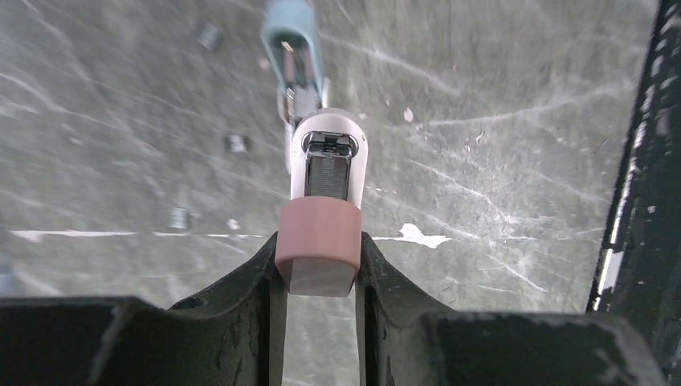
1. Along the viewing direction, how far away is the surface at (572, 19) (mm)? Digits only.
194
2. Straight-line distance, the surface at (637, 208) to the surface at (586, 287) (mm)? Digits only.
63
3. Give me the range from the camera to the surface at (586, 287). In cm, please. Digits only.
24.4
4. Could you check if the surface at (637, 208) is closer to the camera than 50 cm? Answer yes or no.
Yes.
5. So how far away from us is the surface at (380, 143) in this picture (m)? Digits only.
0.224
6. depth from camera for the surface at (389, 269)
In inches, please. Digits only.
3.9
